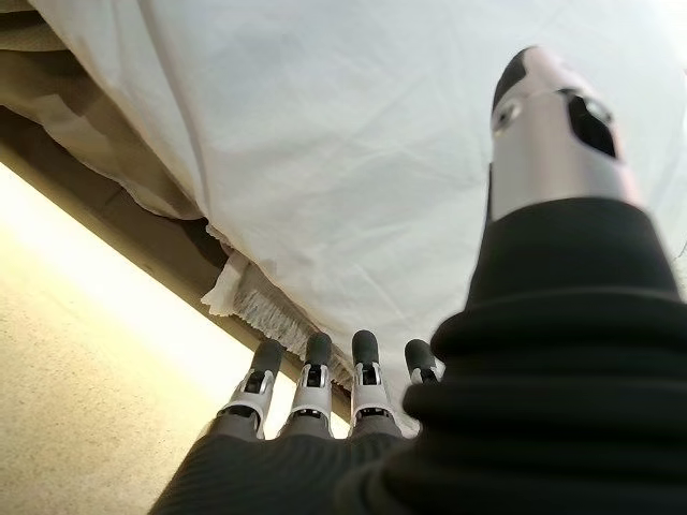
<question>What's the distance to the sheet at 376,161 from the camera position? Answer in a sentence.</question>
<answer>Looking through the camera, the sheet at 376,161 is about 19.8 cm away.</answer>
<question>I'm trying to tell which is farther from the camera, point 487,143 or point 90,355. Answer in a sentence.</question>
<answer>Comparing point 487,143 with point 90,355, the object at greater depth is point 90,355.</answer>
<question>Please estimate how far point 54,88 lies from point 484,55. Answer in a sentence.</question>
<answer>The vector from point 54,88 to point 484,55 has a length of 34.2 cm.</answer>
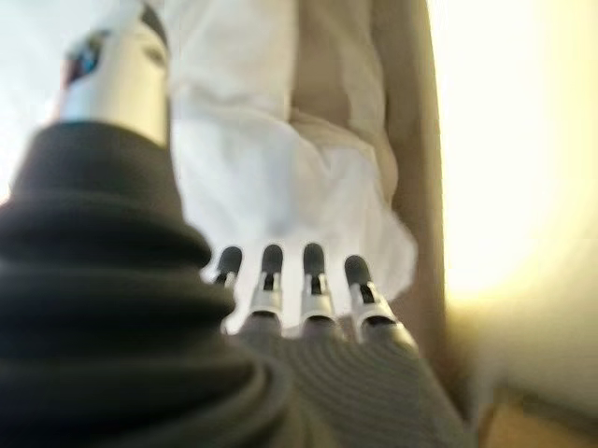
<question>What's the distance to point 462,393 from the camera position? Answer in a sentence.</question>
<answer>Looking through the camera, point 462,393 is about 51.3 cm away.</answer>
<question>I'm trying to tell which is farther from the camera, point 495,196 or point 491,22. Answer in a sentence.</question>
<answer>Comparing point 495,196 with point 491,22, the object at greater depth is point 495,196.</answer>
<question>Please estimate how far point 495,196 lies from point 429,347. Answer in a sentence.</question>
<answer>The vector from point 495,196 to point 429,347 has a length of 25.4 cm.</answer>
